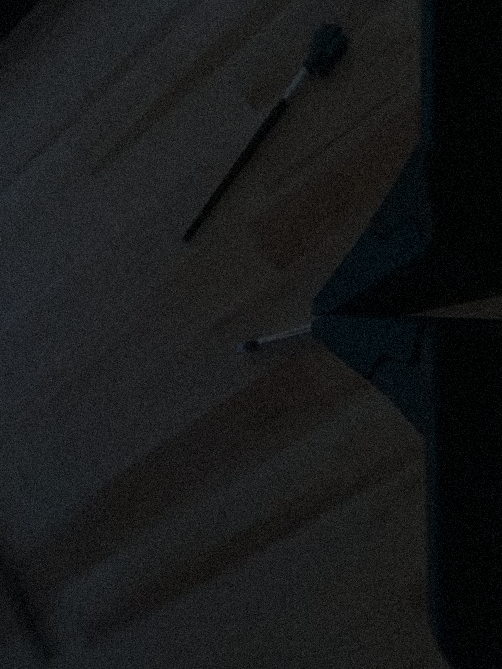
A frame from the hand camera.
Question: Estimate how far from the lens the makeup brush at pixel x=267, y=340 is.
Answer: Looks like 27.3 cm.

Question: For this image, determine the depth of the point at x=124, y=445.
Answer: Depth: 29.6 cm.

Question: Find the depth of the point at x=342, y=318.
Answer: The camera is 8.6 cm from the point at x=342, y=318.

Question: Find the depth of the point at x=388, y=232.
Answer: The depth is 6.9 cm.

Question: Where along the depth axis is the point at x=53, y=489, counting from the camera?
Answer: Approximately 30.9 cm.

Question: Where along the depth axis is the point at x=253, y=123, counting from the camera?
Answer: I'd estimate 28.4 cm.

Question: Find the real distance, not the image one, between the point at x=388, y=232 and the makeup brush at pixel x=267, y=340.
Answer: The distance is about 20.4 cm.

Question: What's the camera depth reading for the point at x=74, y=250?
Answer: Close to 31.6 cm.

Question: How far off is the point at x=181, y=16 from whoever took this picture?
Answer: The point at x=181, y=16 sits about 30.3 cm away.

